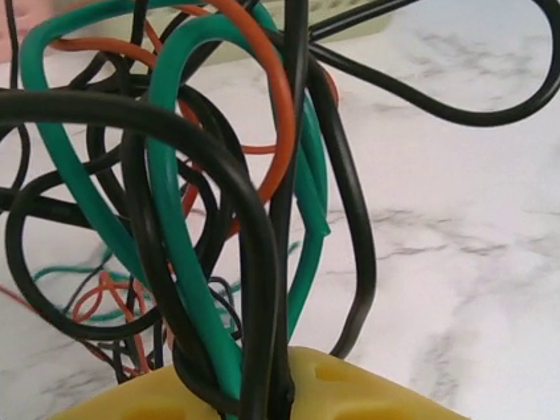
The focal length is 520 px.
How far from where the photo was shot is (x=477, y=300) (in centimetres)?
28.8

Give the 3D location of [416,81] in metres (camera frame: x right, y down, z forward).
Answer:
(0.092, -0.087, 0.354)

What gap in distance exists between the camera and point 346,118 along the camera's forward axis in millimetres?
324

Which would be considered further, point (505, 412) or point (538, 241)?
point (538, 241)

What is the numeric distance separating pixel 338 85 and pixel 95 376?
224 millimetres

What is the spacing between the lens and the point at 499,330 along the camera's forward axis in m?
0.28

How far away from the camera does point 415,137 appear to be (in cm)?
33.1

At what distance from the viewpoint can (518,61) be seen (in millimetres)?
390

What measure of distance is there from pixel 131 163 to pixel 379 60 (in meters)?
0.32

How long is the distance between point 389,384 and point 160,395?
1.35 inches

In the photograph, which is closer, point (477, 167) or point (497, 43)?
point (477, 167)

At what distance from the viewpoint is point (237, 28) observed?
0.234ft

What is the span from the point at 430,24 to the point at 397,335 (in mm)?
239

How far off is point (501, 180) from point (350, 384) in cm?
28.9

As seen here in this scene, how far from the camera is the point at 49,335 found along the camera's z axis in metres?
0.22

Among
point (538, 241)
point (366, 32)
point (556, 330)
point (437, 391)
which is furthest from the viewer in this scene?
point (366, 32)

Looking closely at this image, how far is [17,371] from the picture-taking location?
214 mm

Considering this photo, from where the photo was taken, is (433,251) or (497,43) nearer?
(433,251)

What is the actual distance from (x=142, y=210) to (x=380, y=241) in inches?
9.31

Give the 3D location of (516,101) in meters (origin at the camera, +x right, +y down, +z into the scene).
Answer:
(0.167, -0.076, 0.370)

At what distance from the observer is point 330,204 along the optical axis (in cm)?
29.3

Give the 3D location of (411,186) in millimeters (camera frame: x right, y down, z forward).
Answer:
(78, -14, 313)

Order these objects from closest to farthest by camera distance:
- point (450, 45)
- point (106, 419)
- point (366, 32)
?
point (106, 419) → point (366, 32) → point (450, 45)
